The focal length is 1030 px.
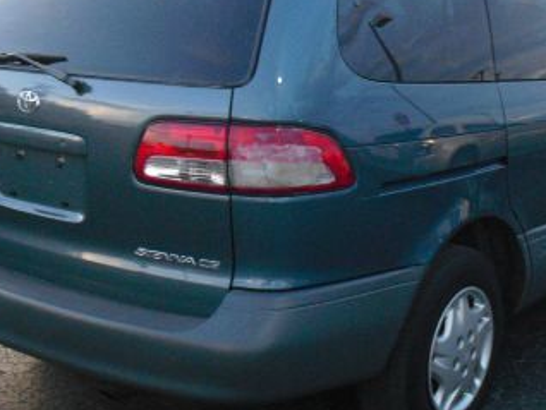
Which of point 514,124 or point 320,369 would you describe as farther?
point 514,124

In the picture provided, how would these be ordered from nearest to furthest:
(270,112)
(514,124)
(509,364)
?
(270,112) < (514,124) < (509,364)

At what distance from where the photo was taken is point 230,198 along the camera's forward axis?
2.92 m

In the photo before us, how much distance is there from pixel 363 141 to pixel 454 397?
1.11 metres

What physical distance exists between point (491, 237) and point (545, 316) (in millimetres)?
1364

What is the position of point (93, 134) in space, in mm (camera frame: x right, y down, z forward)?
(-544, -215, 3136)

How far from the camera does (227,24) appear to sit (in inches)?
119

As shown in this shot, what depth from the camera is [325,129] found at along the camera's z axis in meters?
2.94

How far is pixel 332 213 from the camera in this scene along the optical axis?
2988mm

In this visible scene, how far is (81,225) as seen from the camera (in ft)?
10.6

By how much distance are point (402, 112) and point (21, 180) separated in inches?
49.9

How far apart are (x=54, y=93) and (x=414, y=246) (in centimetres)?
123

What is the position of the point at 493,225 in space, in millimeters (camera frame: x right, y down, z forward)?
(811, 75, 3775)

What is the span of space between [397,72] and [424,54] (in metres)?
0.20

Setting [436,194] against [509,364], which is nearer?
[436,194]

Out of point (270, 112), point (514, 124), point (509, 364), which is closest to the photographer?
point (270, 112)

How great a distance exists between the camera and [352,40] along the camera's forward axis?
10.2 feet

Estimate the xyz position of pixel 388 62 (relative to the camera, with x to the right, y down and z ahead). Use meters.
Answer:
(0.37, -0.45, 3.24)

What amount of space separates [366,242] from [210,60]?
28.2 inches

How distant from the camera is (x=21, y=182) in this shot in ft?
11.2

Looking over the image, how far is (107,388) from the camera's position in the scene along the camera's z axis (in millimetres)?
4079

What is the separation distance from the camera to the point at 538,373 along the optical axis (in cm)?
433

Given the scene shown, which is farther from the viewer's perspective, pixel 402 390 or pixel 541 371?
pixel 541 371
